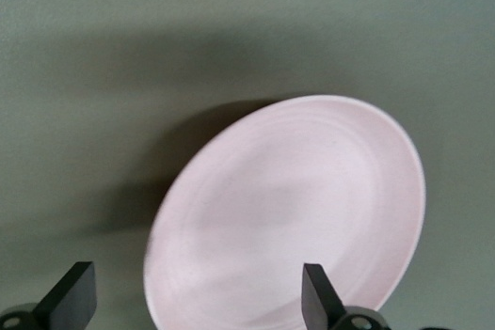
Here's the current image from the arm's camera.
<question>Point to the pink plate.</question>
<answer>(x=294, y=220)</answer>
